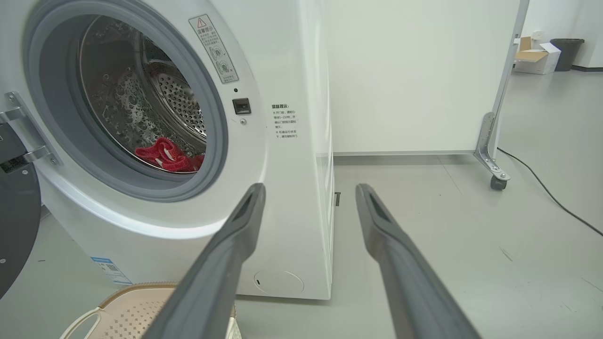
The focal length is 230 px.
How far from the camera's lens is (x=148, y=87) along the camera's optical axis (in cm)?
64.7

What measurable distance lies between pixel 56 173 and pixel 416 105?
3.270 feet

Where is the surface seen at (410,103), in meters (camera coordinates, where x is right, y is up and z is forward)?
(0.392, 0.233, 0.828)

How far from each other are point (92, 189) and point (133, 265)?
0.203 meters

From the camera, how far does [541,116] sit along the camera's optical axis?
125.7cm

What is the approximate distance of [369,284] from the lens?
546 mm

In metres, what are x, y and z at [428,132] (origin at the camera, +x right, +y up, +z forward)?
(0.487, 0.138, 0.879)

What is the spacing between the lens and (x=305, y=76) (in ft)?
0.851

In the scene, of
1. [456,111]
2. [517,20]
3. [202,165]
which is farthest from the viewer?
[456,111]

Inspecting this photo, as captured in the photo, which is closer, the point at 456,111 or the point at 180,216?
the point at 180,216

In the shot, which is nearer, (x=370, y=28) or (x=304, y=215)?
(x=304, y=215)

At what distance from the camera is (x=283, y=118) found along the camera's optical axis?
0.287 m

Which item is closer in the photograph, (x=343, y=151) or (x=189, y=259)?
(x=189, y=259)

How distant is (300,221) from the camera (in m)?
0.377

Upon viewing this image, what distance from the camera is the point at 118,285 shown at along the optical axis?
0.613 m

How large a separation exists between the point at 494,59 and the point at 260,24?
0.829 meters

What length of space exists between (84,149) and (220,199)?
260 millimetres

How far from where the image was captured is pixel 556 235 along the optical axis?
1.956 feet

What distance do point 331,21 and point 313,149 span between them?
0.607 m

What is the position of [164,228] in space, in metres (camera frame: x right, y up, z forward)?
(-0.270, -0.119, 0.455)

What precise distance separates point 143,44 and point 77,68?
269 mm

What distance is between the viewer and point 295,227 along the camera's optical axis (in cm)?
38.6

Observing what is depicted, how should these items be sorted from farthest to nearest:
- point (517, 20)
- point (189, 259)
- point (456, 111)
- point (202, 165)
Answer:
1. point (456, 111)
2. point (517, 20)
3. point (189, 259)
4. point (202, 165)
